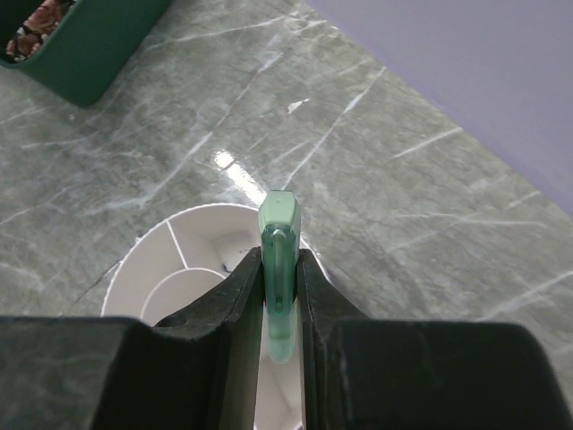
From this vantage point, how far off is point (47,146)? Use a full sentence. Looking through the camera, point (47,146) is about 39 cm away.
I wonder if point (511,37) is further away from the camera than point (234,14). True or false? False
What distance separates point (100,217) from the camera? Use a full sentence. Measured from the camera, point (100,217) is 35 cm away.
Need depth of point (424,55) from the camera. Use a full sentence. The distance from the camera to point (424,55) comes out to 33 cm.
How far does point (156,190) lie from the point of view of this shot? Use a full sentence. From the viewpoint of this photo, point (156,190) is 35 cm away.
From the camera, how far is point (366,53)? Use a full sentence. Relative to the camera, point (366,53) sits at a depth of 34 cm.
